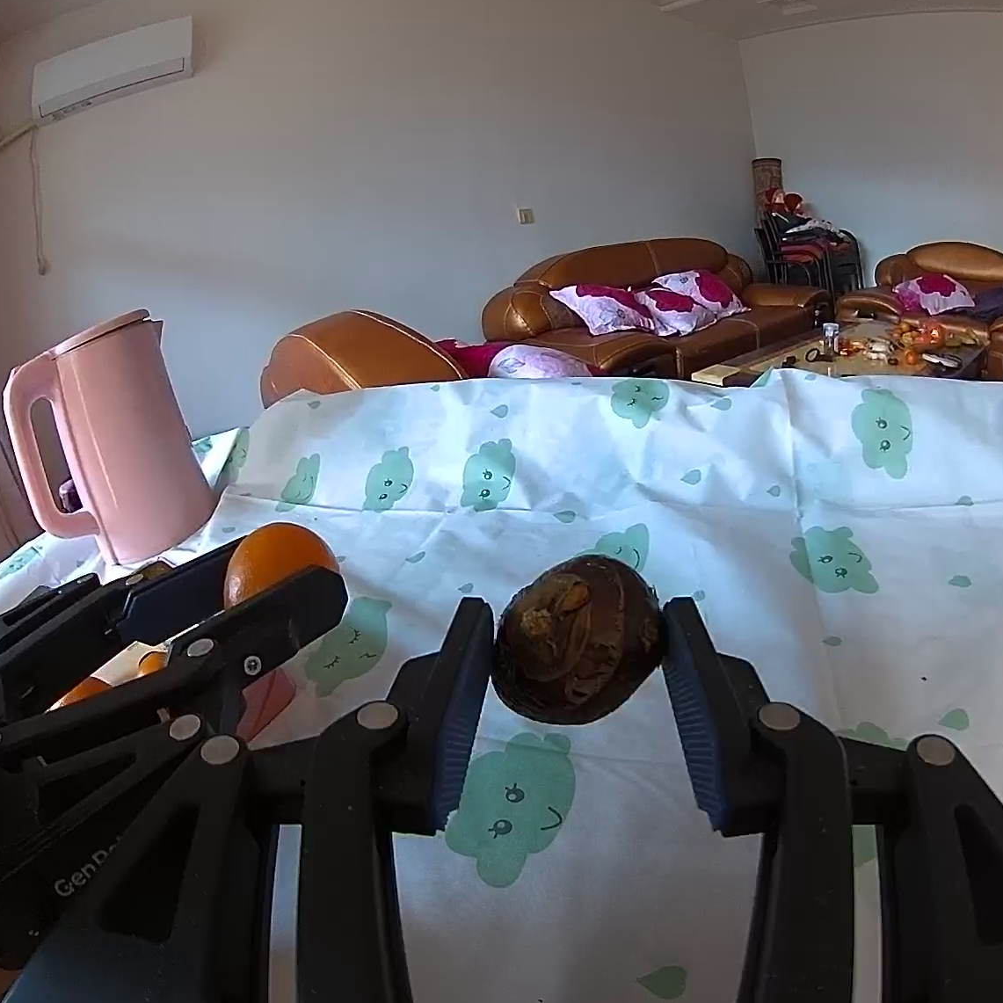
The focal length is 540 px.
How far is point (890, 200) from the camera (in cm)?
322.9
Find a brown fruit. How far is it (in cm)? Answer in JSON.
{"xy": [577, 640], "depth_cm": 10.6}
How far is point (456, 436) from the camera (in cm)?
41.9
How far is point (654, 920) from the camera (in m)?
0.118
